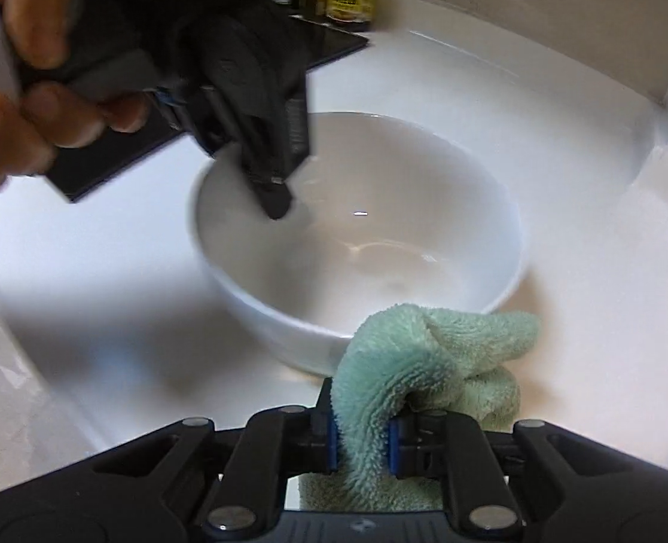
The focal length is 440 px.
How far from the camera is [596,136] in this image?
41.3cm

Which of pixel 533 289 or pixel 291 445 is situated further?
pixel 533 289

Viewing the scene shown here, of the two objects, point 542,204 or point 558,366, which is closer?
point 558,366

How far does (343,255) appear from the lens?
0.811 feet

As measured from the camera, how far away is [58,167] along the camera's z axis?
29.5 centimetres

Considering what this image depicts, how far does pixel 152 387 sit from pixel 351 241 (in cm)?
13.3

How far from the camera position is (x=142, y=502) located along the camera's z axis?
0.182 ft

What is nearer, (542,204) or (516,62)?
(542,204)

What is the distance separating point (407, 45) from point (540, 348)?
0.435 m

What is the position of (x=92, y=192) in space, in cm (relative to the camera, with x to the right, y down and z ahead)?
(-17.3, -5.7, 28.4)

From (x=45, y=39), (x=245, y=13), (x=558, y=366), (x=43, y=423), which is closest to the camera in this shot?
(x=45, y=39)

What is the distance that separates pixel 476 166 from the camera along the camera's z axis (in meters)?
0.212

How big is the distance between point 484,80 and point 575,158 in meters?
0.156

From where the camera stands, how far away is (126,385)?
0.196 m

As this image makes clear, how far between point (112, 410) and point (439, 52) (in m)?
0.526

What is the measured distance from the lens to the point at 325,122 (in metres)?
0.226

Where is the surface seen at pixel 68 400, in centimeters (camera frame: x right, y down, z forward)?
(-13.2, 6.3, 18.6)

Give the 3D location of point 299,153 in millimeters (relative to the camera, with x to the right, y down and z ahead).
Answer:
(-12, -42, 154)

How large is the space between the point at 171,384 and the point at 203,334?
0.032 m

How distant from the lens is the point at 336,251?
248 millimetres

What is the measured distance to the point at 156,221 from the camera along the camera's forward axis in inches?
10.63

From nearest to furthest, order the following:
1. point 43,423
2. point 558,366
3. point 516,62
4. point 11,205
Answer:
point 558,366
point 11,205
point 516,62
point 43,423

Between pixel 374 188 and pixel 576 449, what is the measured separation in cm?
19.1
